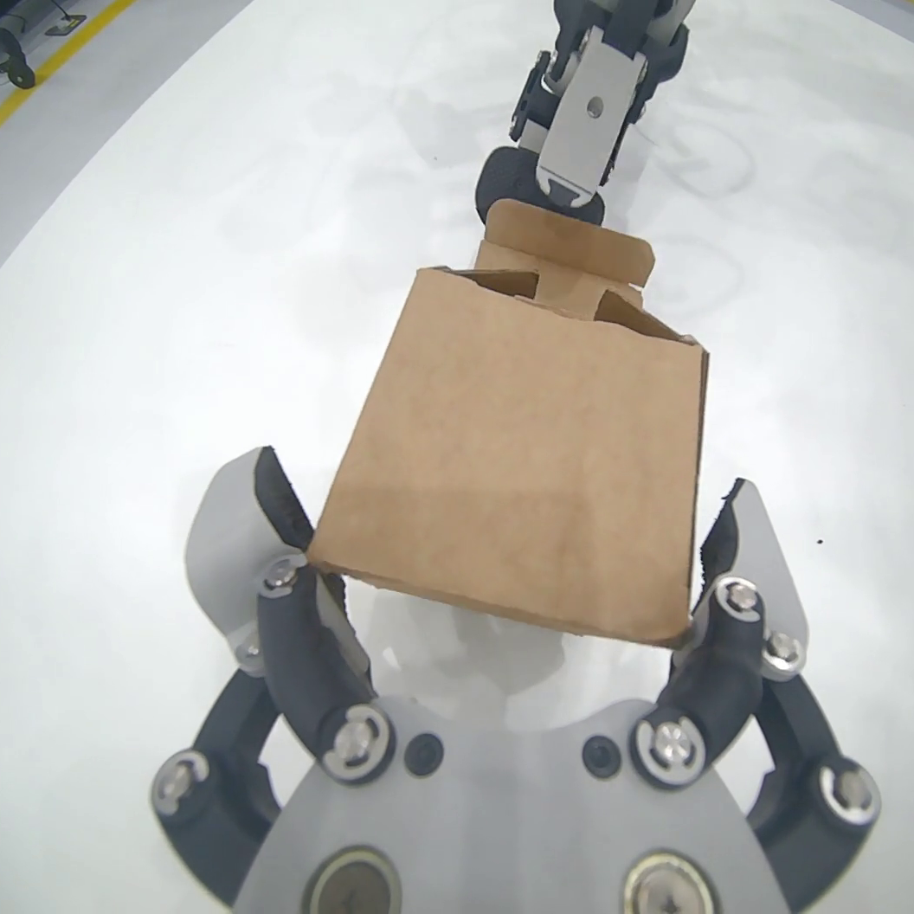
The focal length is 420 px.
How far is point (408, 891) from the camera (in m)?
0.04
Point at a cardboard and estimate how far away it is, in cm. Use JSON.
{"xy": [519, 471], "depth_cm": 9.1}
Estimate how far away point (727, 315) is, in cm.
22.1
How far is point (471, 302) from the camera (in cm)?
10.5
